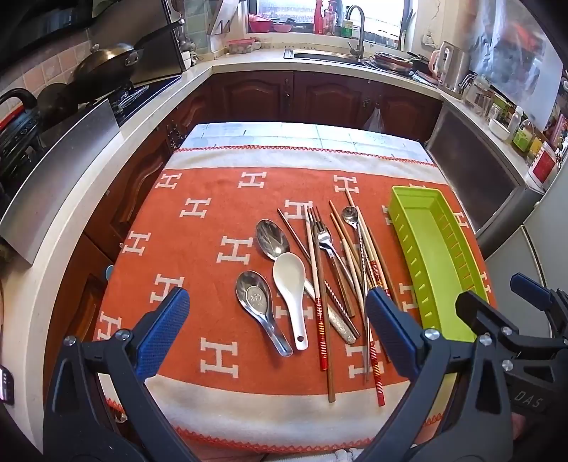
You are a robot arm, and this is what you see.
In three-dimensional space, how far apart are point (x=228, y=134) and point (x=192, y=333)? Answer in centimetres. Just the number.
46.1
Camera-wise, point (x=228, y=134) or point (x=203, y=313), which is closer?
point (x=203, y=313)
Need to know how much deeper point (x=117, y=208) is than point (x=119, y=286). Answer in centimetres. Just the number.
10.5
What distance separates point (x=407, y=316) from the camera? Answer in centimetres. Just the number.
7.8
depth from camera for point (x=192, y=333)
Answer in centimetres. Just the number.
23.1
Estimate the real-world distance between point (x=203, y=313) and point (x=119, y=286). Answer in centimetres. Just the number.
15.0
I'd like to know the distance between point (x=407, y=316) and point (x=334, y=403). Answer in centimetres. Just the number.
19.4
